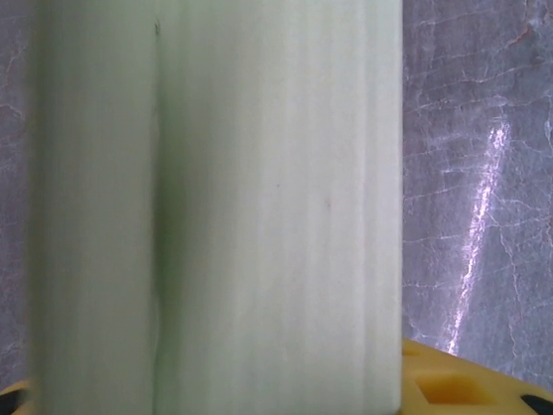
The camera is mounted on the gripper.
- Verify: the surface at (528, 91) has smaller depth from the camera than the surface at (173, 180). Reply YES or NO.
- NO
- Tell me how far it is between the surface at (271, 146) and the surface at (446, 293). Answer in inches. Round it. Tell me briefly.
- The distance of the surface at (271, 146) from the surface at (446, 293) is about 5 inches.
- Is the surface at (271, 146) in front of the surface at (417, 76), as seen from the camera? Reply YES or NO.
- YES
- Q: distance between the surface at (465, 198) and the surface at (417, 76) in inches? Round it. Tell me briefly.
- Measured in 3D, the distance from the surface at (465, 198) to the surface at (417, 76) is 2 inches.
- Compute the depth of the surface at (446, 293) in camera coordinates. Answer in inches. Round it. Tell me briefly.
- The estimated depth of the surface at (446, 293) from the camera is 6 inches.
